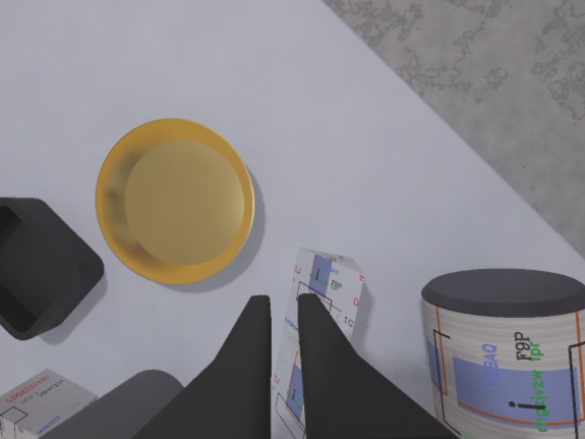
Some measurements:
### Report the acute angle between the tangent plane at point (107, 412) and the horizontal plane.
Around 82°

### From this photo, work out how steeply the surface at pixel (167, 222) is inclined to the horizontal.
Around 0°

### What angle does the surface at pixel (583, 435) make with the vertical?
Around 74°

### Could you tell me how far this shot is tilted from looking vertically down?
Around 5°

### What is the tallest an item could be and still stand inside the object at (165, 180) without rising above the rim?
Around 1.5 centimetres

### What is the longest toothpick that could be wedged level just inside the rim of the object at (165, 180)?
Around 10.3 centimetres

